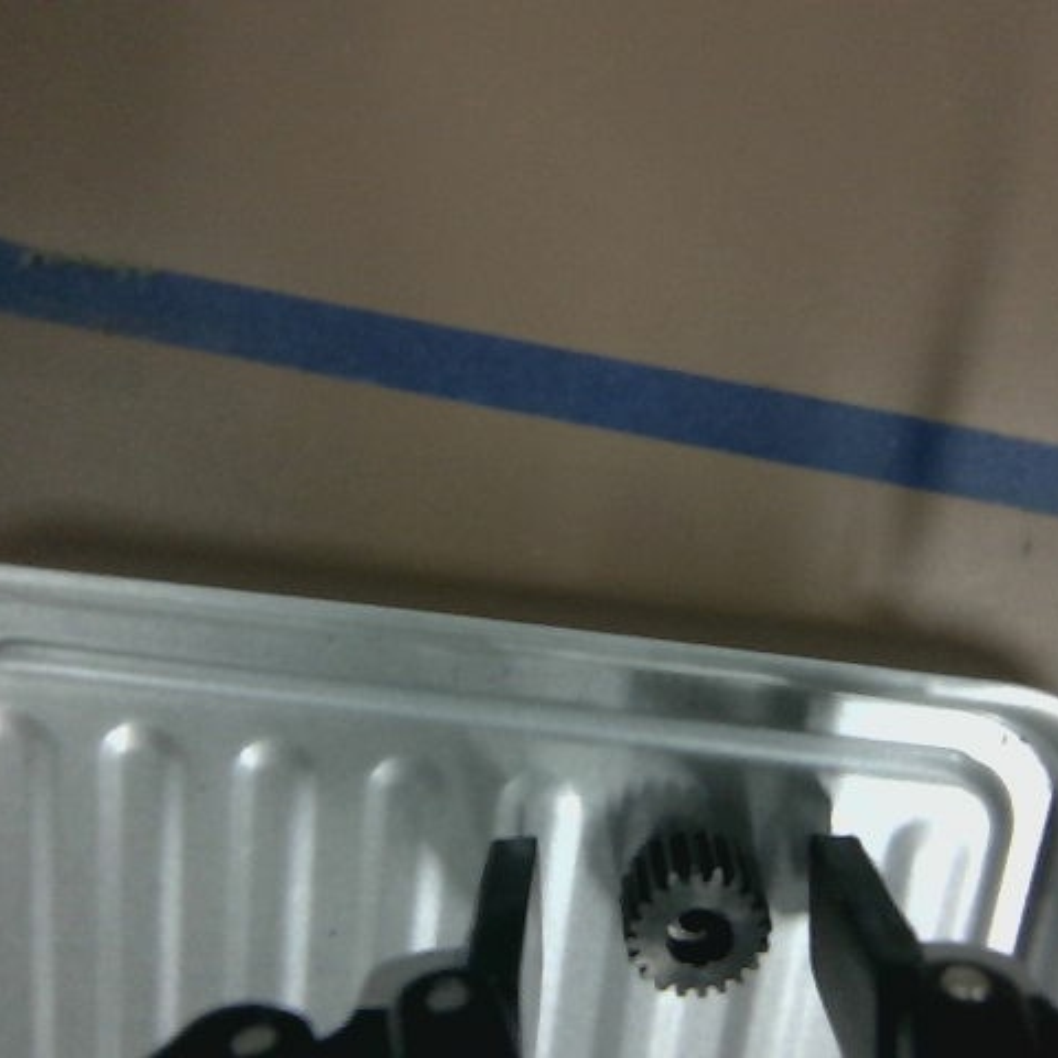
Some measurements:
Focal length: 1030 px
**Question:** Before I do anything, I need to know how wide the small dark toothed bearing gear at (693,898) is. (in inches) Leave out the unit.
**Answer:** 0.8

